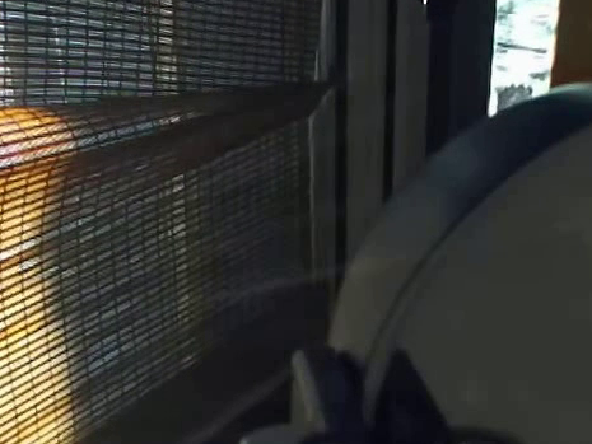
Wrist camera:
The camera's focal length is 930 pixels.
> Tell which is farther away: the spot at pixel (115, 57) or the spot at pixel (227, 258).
the spot at pixel (227, 258)
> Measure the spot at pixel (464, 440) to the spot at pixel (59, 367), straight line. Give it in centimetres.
158 cm
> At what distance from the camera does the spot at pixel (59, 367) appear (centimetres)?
163 cm
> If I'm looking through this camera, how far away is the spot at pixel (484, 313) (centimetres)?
20 cm
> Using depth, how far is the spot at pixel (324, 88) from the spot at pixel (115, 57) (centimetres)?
73 cm
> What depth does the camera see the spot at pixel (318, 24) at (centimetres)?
223 cm
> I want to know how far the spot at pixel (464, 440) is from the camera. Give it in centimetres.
13 cm
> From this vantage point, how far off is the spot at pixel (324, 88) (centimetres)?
230 cm
